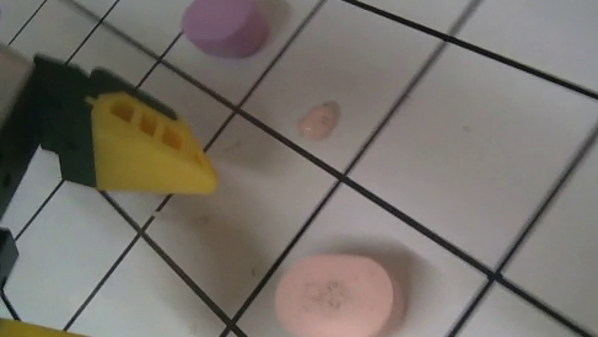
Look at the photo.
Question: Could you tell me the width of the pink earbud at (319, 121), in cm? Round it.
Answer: ~2 centimetres.

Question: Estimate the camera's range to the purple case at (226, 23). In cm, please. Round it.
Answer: ~31 centimetres.

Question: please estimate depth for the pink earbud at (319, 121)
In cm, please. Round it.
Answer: ~28 centimetres.

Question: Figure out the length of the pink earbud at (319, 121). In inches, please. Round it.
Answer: ~1 inch.

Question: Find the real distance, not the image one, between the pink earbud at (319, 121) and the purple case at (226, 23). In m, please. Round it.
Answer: ~0.10 metres.

